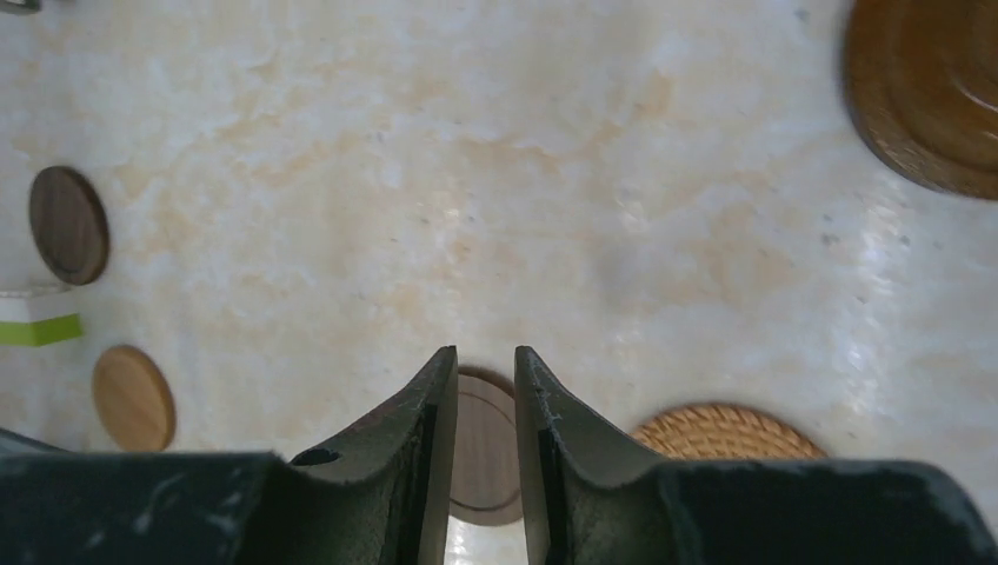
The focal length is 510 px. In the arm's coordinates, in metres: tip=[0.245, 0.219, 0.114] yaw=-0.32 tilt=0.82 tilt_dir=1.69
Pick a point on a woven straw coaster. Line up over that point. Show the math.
Woven straw coaster: pixel (698, 430)
Spot straight below the gripper: (579, 301)
Error right in the picture: about 0.057 m
Error up in the picture: about -0.054 m
Picture right, in the arm's axes = (cos(yaw), sin(yaw)) = (cos(-0.32), sin(-0.32)) = (0.949, -0.315)
Picture up, in the arm's axes = (-sin(yaw), cos(yaw)) = (0.315, 0.949)
Move = error right * picture right + error up * picture up = 0.057 * (0.949, -0.315) + (-0.054) * (0.315, 0.949) = (0.037, -0.069) m
New position = tip + move = (0.245, 0.219) + (0.037, -0.069) = (0.282, 0.150) m
Distance to move = sqrt(0.037^2 + (-0.069)^2) = 0.078 m
Already lined up (within 0.02 m)? 0.078 >= 0.02, so no
